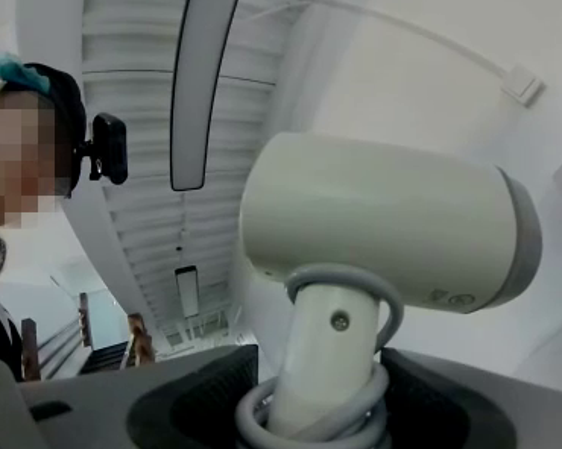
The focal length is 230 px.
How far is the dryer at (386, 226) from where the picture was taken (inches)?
2.7 inches
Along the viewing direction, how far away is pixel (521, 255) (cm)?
5.4 centimetres
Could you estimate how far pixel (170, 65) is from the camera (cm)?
114.7 centimetres
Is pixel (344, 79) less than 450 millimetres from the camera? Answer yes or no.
no
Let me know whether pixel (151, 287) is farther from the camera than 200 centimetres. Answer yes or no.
yes
